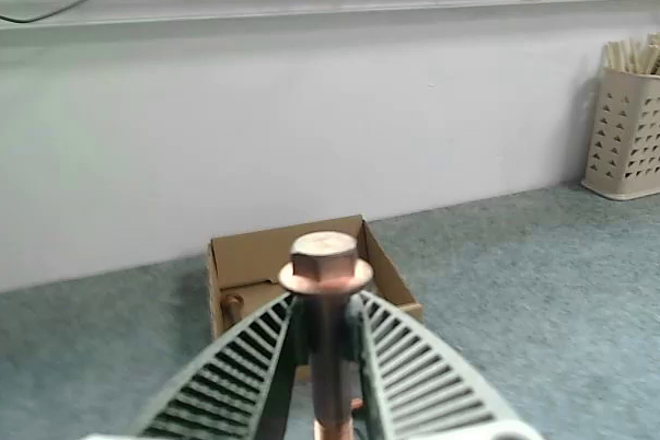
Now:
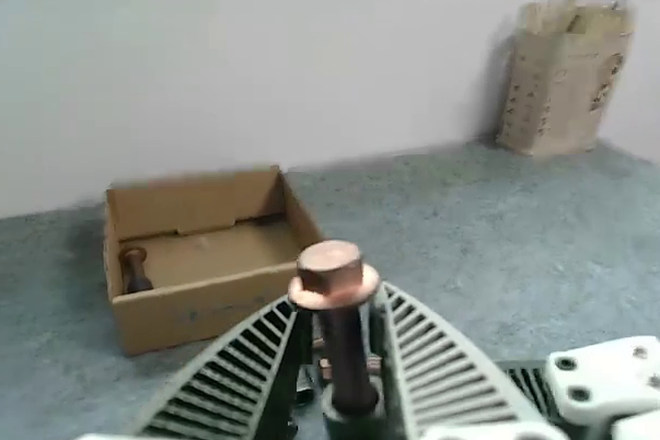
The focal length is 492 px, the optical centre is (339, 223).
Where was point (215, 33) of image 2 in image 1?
[303, 100]
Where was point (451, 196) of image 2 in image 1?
[534, 243]
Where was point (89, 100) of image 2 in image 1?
[196, 164]
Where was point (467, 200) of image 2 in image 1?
[552, 247]
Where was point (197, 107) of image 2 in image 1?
[287, 166]
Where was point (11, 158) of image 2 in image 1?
[131, 216]
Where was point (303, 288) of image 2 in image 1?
moved
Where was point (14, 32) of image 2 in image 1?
[137, 110]
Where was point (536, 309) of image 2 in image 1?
[630, 362]
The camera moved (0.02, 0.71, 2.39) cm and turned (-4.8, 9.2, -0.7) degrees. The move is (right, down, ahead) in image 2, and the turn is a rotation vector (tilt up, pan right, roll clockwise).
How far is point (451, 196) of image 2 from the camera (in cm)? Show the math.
Match in image 1: (534, 243)
Lens distortion: small
Without the rotation = (534, 243) rotated by (4.8, -9.2, 0.7) degrees = (447, 204)
Shift in y = 204 - 196 = 8 px, too small to triangulate
Depth by eye ≈ 55.9 cm
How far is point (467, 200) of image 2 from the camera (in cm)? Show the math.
Match in image 1: (552, 247)
Lens distortion: small
Without the rotation = (552, 247) rotated by (4.8, -9.2, 0.7) degrees = (463, 207)
Shift in y = 207 - 200 = 7 px, too small to triangulate
Depth by eye ≈ 55.2 cm
